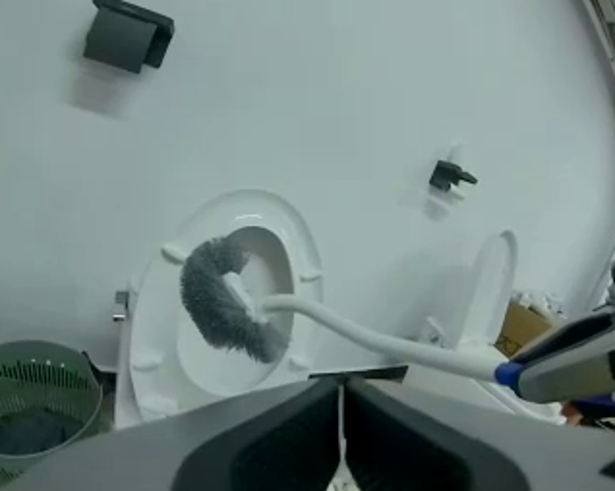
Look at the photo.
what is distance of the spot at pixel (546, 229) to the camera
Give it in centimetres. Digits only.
162.6
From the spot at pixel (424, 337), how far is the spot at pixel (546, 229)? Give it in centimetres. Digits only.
133.1
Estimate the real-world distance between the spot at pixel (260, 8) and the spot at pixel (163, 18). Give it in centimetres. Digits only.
26.9
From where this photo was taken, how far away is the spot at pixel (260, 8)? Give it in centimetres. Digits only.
63.0
